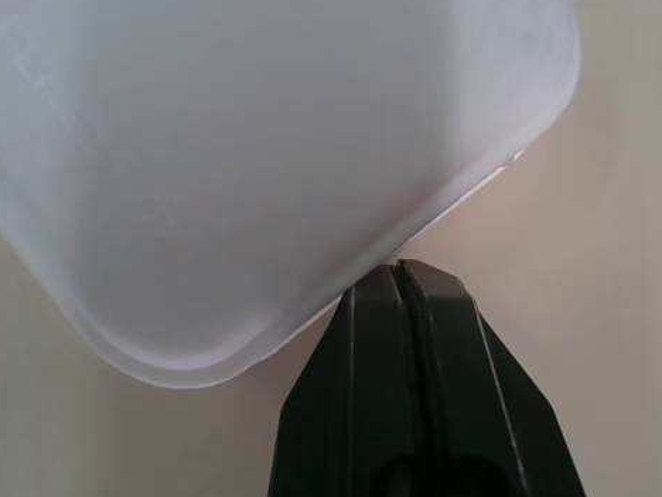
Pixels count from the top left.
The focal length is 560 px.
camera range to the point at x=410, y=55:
4 in
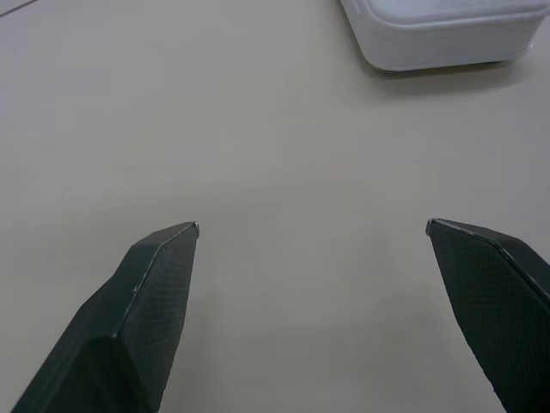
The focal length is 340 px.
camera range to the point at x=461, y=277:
3 in
